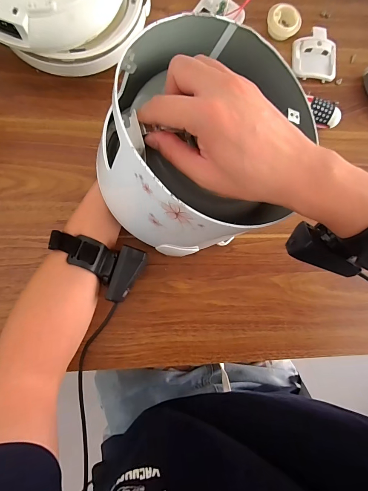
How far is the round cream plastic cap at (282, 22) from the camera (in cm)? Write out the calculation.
Opposite edges: (282, 3), (282, 41)
True size ~ 6.2 cm
Apparent size = 41 - 3 = 38 px
Focal length ~ 290 px
Distance = focal length * true size / apparent size = 290 * 6.2 / 38 = 47.3 cm
